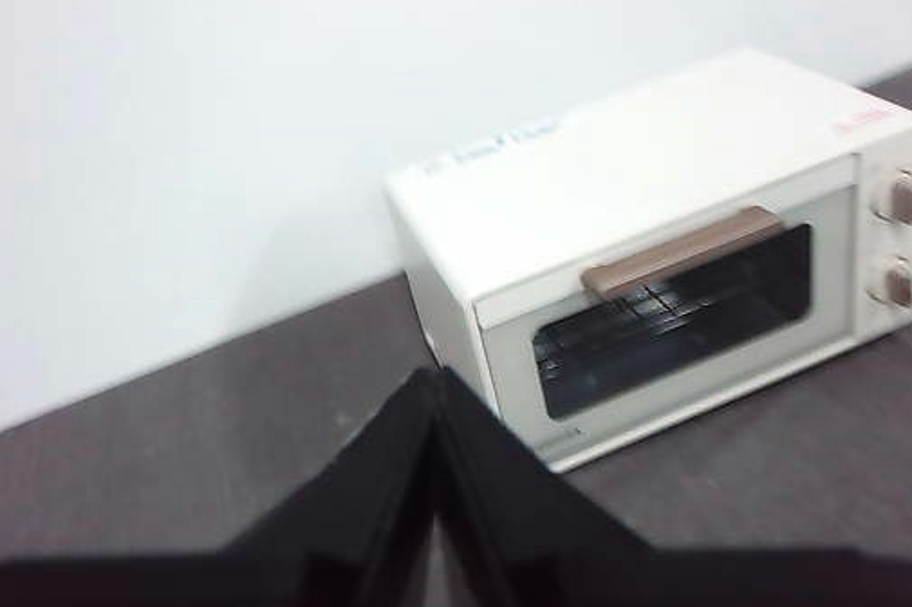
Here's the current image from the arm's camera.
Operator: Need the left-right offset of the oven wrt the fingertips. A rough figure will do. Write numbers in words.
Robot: Right: fifteen centimetres
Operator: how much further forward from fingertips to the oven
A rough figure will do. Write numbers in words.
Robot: Thirty-eight centimetres
